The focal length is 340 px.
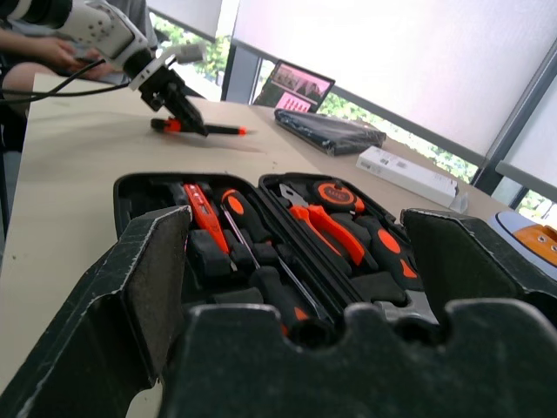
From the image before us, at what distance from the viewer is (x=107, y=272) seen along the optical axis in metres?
0.061

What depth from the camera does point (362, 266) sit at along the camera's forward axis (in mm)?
315

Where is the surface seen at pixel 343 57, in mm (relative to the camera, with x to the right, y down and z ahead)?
(214, -472, 1072)

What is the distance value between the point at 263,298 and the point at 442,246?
18.1cm

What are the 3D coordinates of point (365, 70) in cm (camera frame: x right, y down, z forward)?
(26.7, -40.7, 100.5)

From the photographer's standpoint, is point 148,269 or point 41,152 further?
point 41,152

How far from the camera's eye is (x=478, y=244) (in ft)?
0.224

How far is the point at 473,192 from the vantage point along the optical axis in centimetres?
65.8

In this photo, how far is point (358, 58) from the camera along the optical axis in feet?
3.370

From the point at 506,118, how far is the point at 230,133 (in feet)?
1.992

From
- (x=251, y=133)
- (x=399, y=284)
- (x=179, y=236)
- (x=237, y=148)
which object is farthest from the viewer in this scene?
(x=251, y=133)

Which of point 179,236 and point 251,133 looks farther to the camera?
point 251,133

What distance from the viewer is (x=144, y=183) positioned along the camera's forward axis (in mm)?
334

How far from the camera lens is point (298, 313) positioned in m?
0.234

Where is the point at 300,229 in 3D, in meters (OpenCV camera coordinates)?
(0.024, 0.020, 0.322)

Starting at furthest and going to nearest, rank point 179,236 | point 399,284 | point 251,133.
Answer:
point 251,133 → point 399,284 → point 179,236

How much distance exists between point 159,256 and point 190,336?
0.030 meters

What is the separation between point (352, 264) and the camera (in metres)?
0.319

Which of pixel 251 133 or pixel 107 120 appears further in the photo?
pixel 251 133

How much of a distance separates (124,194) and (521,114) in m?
0.805

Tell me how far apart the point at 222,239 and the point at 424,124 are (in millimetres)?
763

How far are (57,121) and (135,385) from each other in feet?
1.543

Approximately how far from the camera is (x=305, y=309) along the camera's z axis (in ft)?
0.816
